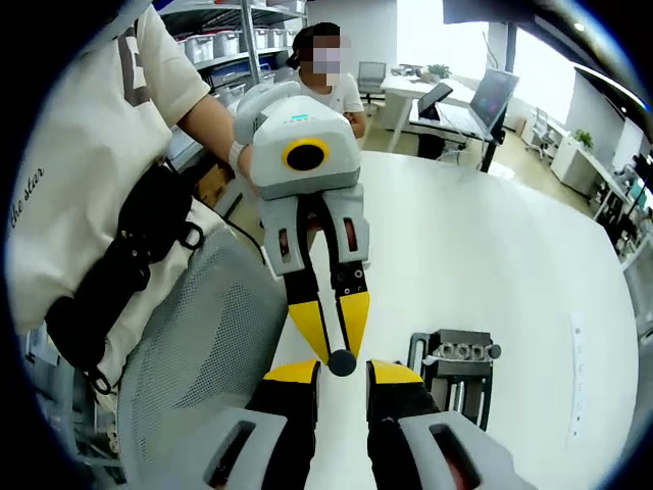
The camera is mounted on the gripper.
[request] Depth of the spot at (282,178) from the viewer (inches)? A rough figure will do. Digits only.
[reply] 5
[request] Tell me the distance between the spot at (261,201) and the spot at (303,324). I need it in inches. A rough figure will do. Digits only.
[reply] 4
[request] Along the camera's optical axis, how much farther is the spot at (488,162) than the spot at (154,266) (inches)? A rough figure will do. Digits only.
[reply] 20
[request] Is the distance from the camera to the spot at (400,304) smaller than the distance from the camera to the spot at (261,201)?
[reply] nope
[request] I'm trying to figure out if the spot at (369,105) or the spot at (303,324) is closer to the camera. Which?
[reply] spot at (303,324)
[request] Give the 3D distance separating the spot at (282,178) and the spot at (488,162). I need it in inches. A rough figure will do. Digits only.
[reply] 36
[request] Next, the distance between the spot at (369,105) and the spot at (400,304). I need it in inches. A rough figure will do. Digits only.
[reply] 155
